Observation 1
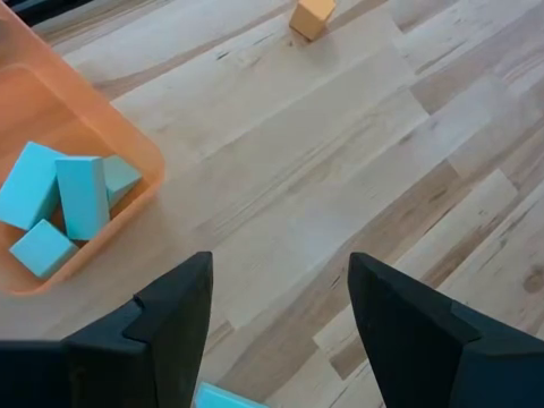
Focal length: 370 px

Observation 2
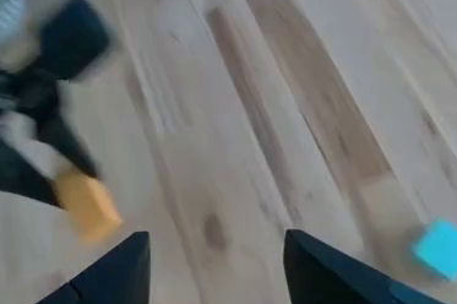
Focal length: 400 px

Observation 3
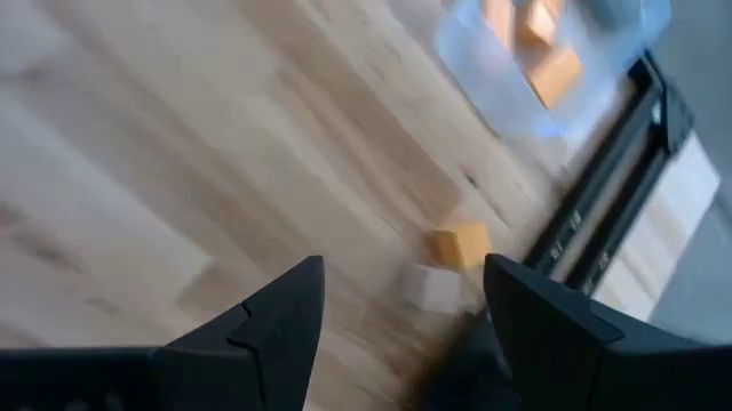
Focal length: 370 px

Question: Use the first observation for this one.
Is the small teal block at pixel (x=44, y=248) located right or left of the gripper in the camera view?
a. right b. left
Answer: b

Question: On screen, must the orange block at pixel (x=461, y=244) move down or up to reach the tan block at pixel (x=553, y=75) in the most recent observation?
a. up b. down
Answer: a

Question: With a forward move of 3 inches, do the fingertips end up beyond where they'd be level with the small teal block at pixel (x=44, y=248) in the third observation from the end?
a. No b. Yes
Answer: a

